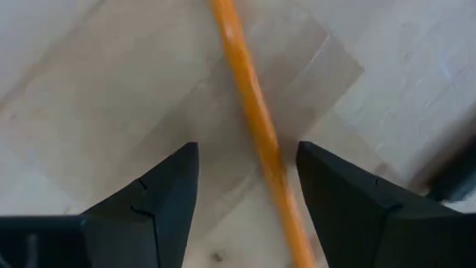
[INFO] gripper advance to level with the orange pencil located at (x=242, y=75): 0.5 cm
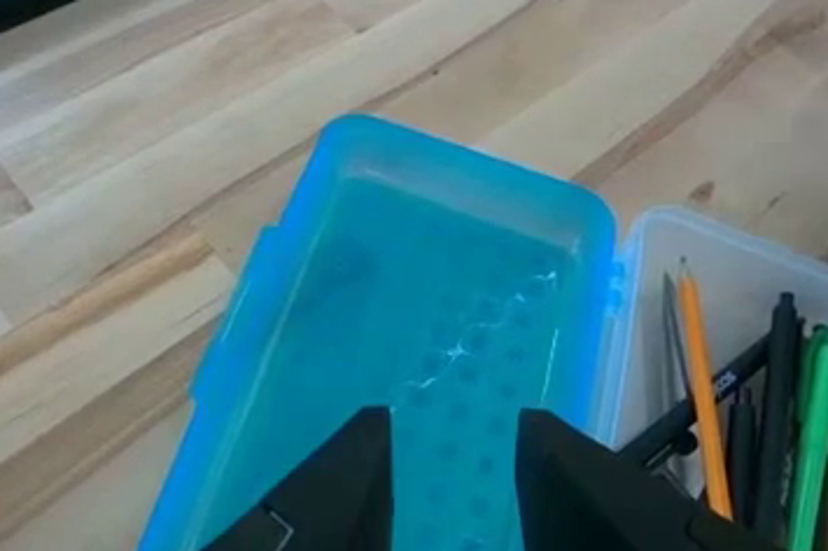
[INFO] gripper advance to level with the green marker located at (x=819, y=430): 17.5 cm
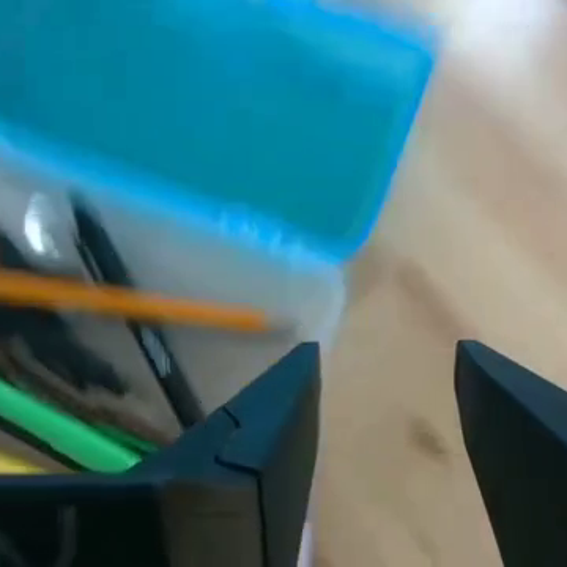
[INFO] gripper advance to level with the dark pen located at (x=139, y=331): 9.6 cm
